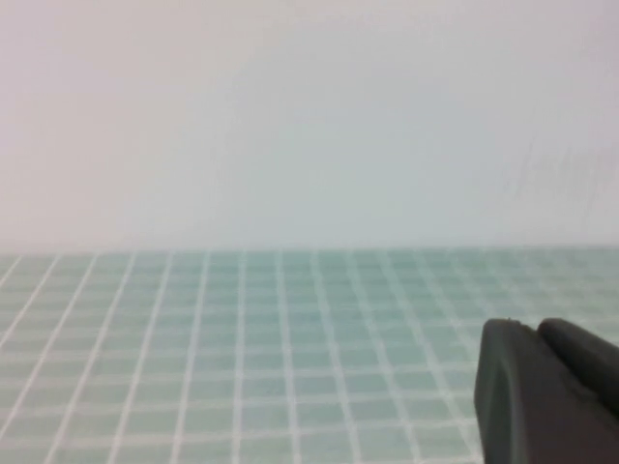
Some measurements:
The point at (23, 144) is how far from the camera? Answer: 60.1 centimeters
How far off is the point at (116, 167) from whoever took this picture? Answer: 61.8 centimeters
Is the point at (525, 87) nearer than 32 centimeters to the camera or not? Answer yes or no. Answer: no
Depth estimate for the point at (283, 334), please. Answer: 53.0 centimeters
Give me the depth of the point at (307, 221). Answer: 66.1 centimeters
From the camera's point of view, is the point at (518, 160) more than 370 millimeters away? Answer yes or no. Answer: yes
